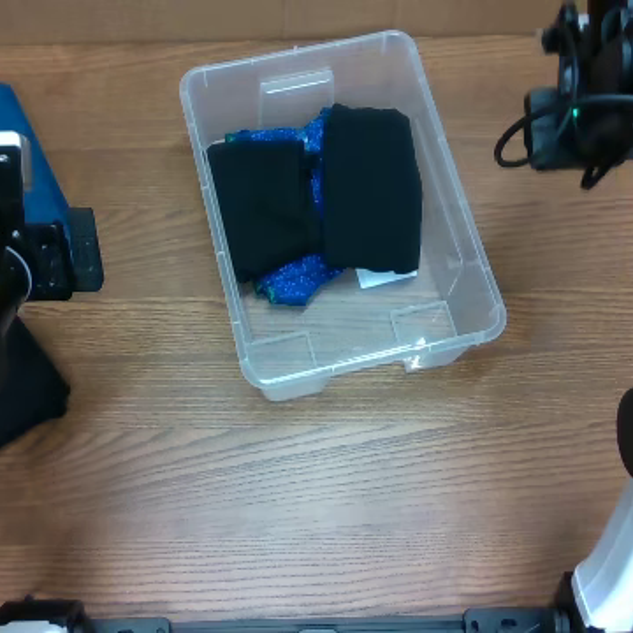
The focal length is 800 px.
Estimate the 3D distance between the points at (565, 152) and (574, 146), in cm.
1.2
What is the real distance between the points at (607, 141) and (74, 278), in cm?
44.7
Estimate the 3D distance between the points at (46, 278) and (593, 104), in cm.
44.8
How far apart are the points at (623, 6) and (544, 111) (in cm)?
12.2
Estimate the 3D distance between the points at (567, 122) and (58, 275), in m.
0.44
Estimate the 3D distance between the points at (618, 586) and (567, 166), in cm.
35.1
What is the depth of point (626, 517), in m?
0.60
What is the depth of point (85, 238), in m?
0.63
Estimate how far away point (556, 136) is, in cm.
69.9
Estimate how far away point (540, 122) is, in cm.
70.0
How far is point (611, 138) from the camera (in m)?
0.65
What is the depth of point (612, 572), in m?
0.63
